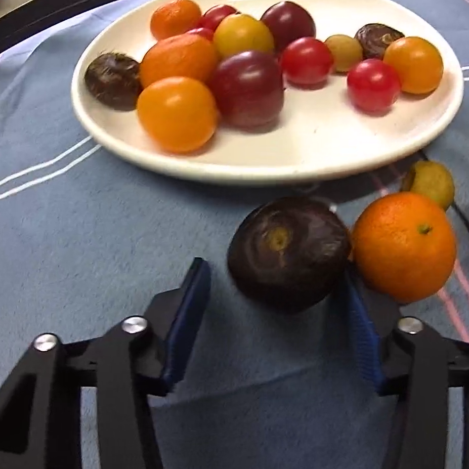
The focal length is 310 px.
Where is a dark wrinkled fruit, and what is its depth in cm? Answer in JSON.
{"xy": [288, 252], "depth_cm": 10.1}
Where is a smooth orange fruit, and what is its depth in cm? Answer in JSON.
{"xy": [403, 239], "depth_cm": 9.5}
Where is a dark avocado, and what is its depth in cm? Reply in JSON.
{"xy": [375, 37], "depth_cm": 18.5}
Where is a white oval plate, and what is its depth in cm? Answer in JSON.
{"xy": [322, 138], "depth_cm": 15.7}
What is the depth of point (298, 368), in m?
0.101
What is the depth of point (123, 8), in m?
0.304
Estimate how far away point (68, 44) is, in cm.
25.1
